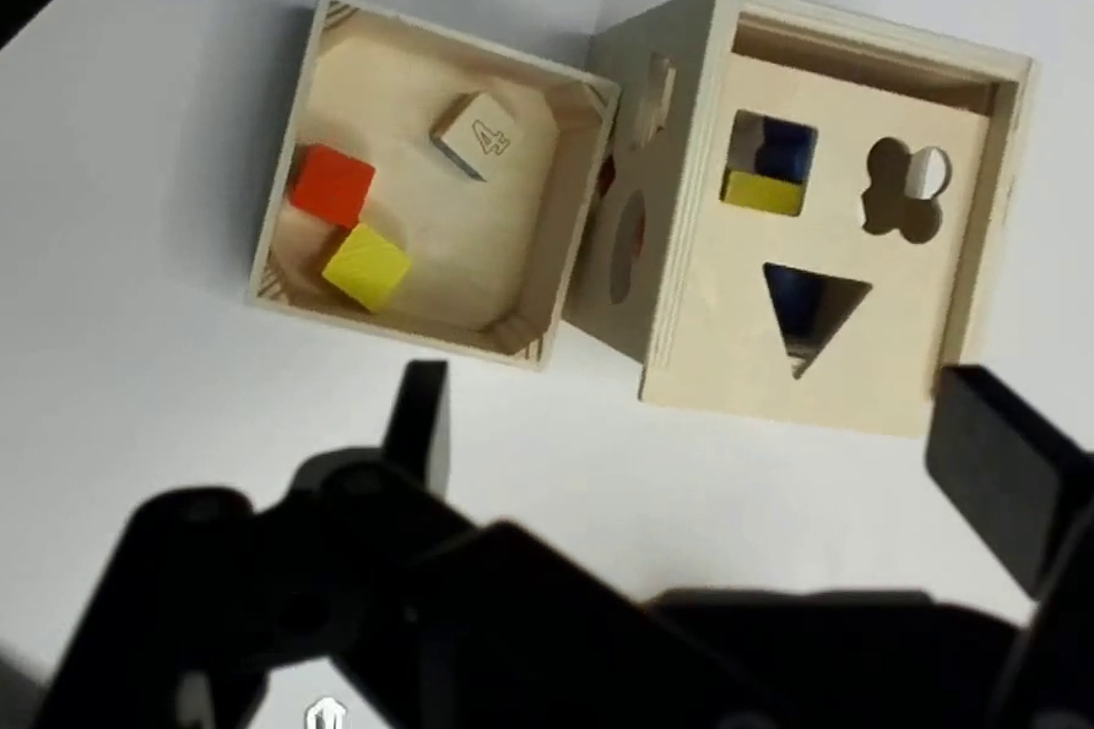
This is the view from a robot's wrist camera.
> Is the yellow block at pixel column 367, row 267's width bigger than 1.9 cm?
Yes
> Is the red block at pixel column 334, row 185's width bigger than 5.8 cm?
No
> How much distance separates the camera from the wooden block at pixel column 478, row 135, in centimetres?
41.2 cm
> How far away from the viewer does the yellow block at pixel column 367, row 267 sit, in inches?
16.1 in
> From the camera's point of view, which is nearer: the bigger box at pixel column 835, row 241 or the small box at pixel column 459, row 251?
The bigger box
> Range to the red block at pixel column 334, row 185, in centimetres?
40.0 cm
